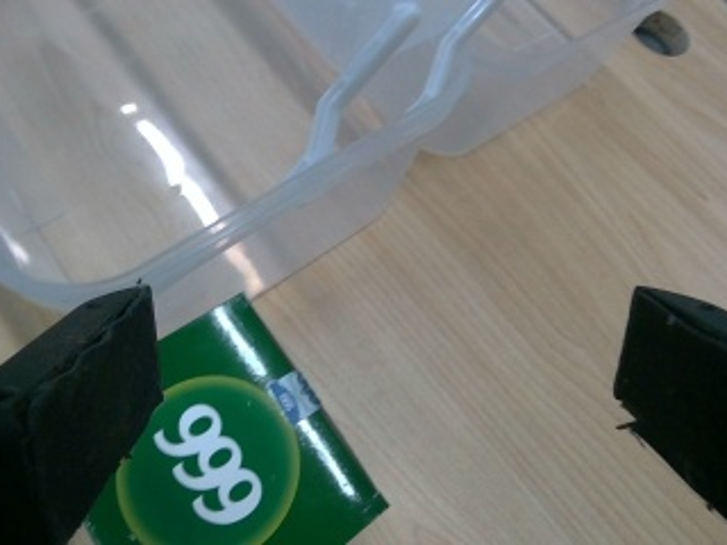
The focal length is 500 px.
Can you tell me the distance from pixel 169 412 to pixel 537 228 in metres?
0.23

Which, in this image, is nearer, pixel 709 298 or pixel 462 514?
pixel 462 514

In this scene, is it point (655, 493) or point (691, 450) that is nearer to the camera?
point (691, 450)

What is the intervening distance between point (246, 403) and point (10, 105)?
0.780ft

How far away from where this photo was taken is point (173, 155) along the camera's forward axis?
0.900 ft

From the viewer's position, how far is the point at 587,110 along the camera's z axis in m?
0.34

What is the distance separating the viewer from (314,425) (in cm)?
15.8

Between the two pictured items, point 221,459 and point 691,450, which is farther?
point 221,459

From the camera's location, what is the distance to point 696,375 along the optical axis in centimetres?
7.5

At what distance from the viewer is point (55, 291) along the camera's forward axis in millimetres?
140

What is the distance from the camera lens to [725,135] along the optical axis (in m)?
0.36

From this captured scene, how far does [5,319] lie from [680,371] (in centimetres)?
26.3

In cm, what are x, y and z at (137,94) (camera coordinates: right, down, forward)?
(-13.3, -10.5, 28.4)

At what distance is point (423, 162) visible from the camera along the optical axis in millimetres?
301

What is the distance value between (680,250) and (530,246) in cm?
10.1

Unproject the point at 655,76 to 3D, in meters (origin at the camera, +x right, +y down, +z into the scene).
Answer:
(0.214, -0.144, 0.369)

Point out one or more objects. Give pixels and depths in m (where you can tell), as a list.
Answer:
- green carton (237, 455): 0.150 m
- clear plastic box (205, 239)

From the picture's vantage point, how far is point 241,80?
30.2 cm
